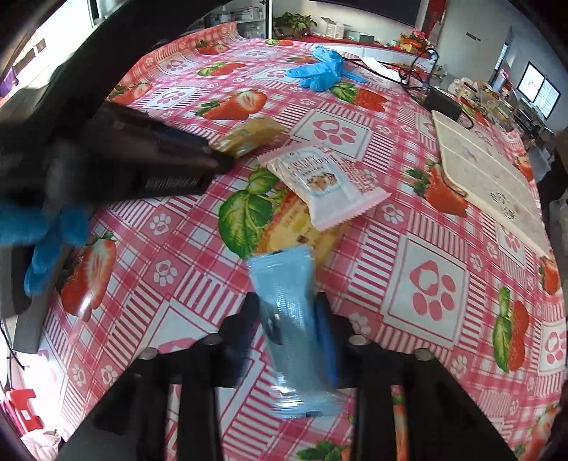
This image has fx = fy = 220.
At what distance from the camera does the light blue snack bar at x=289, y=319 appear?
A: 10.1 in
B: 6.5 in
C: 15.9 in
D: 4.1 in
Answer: D
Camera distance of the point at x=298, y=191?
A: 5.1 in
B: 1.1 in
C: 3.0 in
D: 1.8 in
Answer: A
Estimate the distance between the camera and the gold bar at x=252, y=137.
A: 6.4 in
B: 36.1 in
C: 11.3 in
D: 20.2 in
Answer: A
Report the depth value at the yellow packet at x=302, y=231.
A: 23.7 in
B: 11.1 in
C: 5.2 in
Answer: C
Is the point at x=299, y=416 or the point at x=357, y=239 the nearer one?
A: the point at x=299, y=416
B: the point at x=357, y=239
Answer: A
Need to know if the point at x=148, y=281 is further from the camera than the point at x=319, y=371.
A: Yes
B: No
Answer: A
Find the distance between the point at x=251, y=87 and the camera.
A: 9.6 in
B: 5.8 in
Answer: A
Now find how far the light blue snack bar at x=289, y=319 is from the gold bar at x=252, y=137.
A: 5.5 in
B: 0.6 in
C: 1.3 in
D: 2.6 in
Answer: A
